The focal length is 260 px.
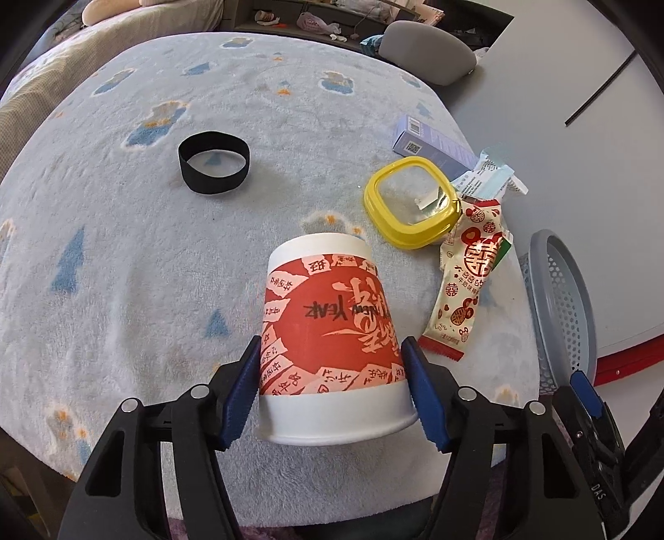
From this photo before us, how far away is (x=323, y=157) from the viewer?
0.682 ft

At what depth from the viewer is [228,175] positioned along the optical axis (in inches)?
6.75

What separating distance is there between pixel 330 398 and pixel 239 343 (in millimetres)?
76

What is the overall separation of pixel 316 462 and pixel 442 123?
0.47 metres

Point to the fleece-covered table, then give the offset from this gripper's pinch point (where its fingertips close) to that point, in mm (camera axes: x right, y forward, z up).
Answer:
(124, 258), offset (-136, -6, 51)

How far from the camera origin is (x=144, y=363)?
0.11m

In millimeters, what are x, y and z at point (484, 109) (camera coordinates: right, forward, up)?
(524, 611, 604)

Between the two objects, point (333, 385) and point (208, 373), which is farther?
point (208, 373)

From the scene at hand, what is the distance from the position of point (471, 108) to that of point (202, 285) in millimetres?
1021

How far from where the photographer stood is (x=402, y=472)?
130 mm

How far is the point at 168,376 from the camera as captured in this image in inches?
4.44

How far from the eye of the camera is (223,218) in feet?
0.52

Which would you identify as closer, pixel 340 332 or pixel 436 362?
pixel 340 332

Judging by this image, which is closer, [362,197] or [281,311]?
[281,311]

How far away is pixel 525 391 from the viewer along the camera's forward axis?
188 millimetres

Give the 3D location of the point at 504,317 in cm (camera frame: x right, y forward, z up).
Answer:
(16.9, 21.0, -3.4)

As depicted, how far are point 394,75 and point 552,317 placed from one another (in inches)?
19.60

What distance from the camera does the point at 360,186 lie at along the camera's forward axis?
0.21 metres
